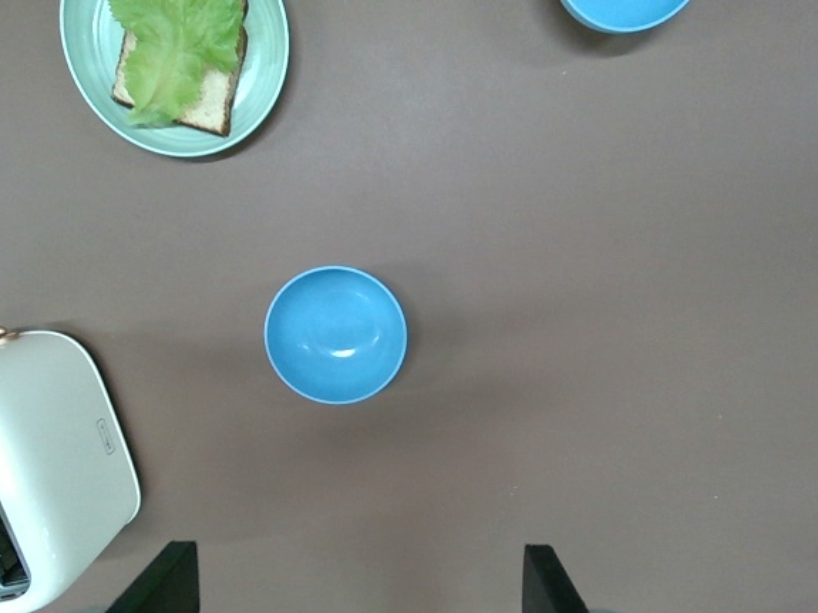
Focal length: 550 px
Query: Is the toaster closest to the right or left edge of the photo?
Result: left
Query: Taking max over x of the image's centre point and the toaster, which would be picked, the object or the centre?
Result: the centre
